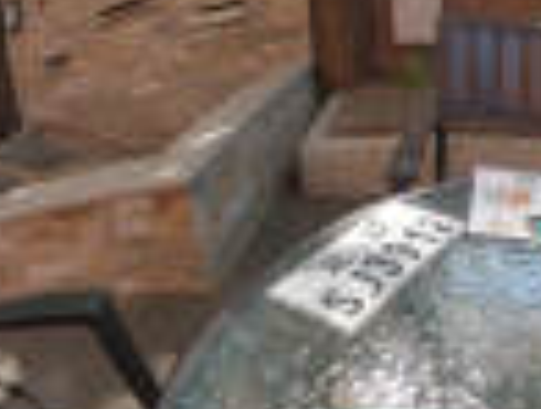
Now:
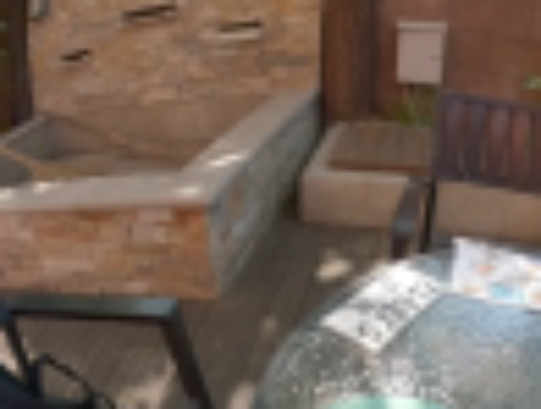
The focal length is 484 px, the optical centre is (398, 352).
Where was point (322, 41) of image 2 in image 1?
[311, 10]
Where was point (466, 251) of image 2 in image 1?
[489, 178]
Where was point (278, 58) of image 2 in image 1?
[266, 33]
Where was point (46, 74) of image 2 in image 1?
[30, 84]
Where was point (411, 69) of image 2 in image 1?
[409, 28]
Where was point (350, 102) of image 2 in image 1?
[348, 69]
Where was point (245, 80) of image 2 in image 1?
[234, 60]
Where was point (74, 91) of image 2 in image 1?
[59, 96]
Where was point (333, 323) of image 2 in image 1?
[284, 292]
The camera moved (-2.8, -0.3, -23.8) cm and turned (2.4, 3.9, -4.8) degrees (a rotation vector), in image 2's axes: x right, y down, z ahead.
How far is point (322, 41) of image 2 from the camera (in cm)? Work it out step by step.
In image 1: (311, 10)
Lens distortion: too large to triangulate
Depth ≈ 263.5 cm
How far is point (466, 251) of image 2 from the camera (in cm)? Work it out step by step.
In image 1: (489, 178)
Lens distortion: too large to triangulate
Depth ≈ 76.4 cm
